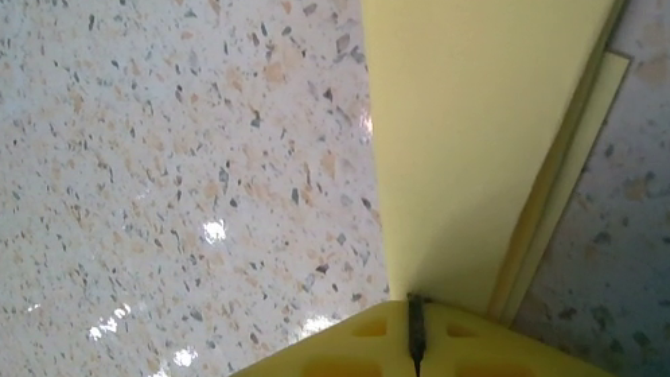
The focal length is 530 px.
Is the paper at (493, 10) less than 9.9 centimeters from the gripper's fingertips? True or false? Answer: true
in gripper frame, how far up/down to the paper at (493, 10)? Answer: up by 5.6 centimeters
